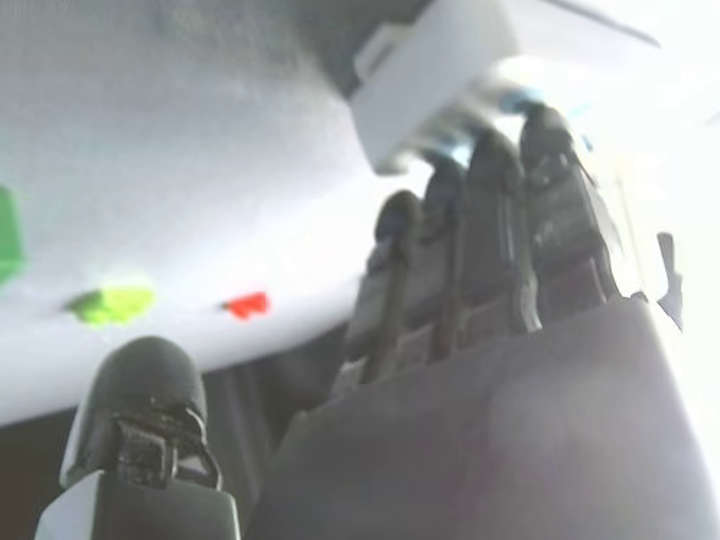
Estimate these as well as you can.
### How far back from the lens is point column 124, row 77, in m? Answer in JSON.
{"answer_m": 0.123}

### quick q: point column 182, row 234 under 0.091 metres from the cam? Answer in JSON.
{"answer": false}

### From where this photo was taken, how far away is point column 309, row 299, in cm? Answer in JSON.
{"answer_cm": 49.8}

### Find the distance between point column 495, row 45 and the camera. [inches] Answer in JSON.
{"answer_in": 4.8}

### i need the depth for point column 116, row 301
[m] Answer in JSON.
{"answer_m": 0.257}

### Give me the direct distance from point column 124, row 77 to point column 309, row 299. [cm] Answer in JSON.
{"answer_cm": 38.4}

